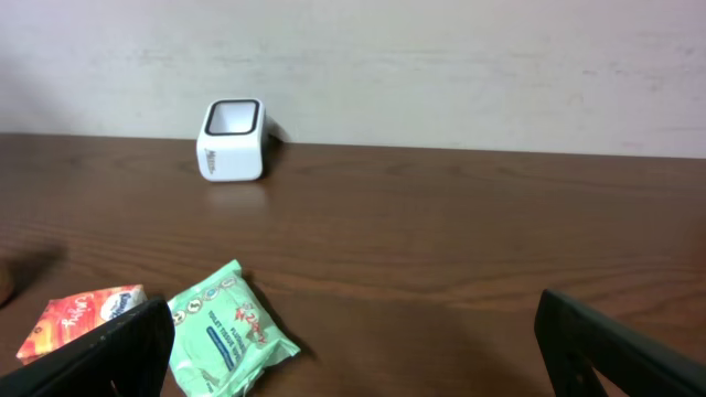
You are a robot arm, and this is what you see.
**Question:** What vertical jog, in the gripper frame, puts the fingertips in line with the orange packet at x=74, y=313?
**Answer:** Down by 123 mm.

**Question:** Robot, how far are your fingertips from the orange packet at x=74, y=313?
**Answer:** 280 mm.

